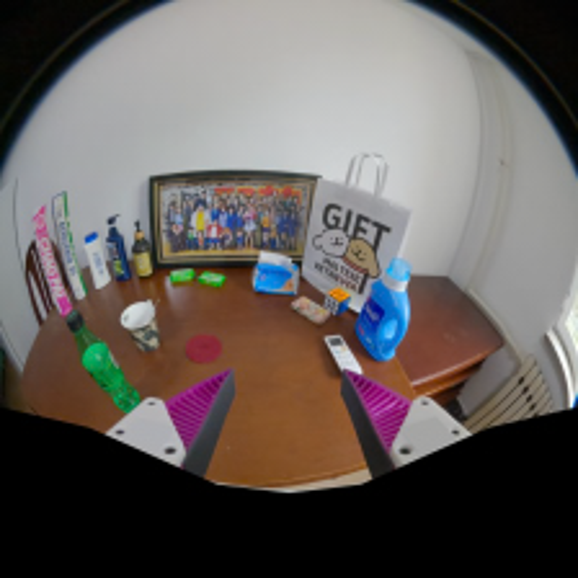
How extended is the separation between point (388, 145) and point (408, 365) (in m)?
0.825

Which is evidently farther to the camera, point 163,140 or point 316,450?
point 163,140

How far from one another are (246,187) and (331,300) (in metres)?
0.477

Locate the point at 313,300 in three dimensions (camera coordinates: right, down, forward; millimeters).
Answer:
(76, 39, 713)

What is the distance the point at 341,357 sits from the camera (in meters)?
0.506

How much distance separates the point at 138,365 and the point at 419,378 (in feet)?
2.513

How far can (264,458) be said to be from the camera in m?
0.311

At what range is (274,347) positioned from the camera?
539 mm

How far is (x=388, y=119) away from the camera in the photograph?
0.647 meters

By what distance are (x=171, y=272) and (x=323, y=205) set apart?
55.4cm

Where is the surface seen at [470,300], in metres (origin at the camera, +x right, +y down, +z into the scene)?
(1.021, 0.069, 0.956)

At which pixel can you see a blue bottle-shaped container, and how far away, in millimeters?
(385, 313), 484 millimeters

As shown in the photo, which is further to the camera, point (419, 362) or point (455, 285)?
point (455, 285)

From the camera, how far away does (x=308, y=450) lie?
33.0 centimetres

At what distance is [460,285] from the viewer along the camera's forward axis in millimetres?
1063

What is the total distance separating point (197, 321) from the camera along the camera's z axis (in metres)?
0.576

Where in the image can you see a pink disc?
(205, 347)

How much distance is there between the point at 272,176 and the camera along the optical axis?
2.316 ft

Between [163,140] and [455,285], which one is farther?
[455,285]

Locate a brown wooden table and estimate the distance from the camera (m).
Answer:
[272,388], 0.441 m

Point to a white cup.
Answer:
(140, 321)
